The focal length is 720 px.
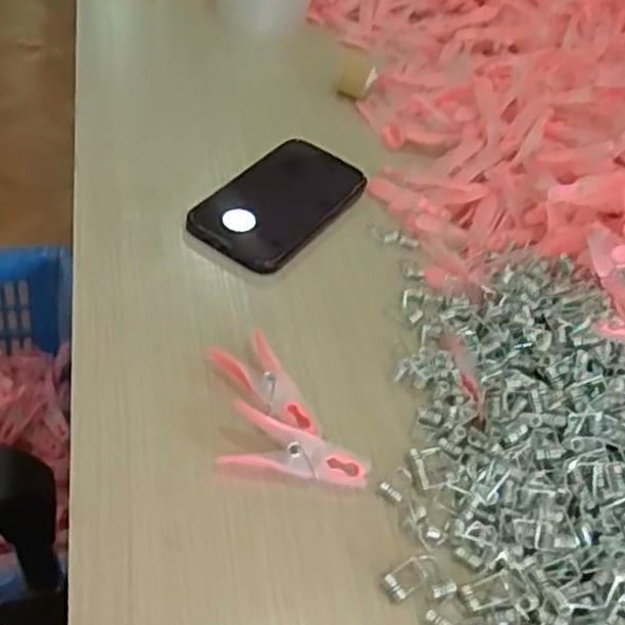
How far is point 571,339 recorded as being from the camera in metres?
0.456

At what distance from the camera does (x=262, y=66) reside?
743 millimetres

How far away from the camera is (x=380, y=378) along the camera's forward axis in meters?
0.451

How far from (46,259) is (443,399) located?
65.8 cm

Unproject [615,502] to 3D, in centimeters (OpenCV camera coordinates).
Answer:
(15.8, 10.1, 38.2)

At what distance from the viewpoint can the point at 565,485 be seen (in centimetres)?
39.3

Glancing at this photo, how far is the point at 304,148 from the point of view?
59.7 cm

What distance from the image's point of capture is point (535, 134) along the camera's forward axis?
630 millimetres

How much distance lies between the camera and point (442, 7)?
2.875ft

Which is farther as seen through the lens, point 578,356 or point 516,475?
point 578,356

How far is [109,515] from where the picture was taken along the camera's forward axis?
340 mm

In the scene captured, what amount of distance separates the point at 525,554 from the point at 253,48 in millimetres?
566

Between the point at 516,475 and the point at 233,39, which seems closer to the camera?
the point at 516,475

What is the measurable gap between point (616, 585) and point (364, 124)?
1.497 ft

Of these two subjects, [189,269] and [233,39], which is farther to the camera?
[233,39]

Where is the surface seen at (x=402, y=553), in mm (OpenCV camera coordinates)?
(46, 124, 364)

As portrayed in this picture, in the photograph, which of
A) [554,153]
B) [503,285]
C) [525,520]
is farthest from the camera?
[554,153]

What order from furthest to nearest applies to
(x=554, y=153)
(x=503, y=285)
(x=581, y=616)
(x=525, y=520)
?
(x=554, y=153), (x=503, y=285), (x=525, y=520), (x=581, y=616)

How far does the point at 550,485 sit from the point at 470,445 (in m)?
0.049

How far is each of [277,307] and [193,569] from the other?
190 millimetres

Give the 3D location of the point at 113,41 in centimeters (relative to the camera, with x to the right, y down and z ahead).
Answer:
(-19.8, -26.6, 73.4)

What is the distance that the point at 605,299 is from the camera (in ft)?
1.594

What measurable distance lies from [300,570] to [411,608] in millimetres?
56
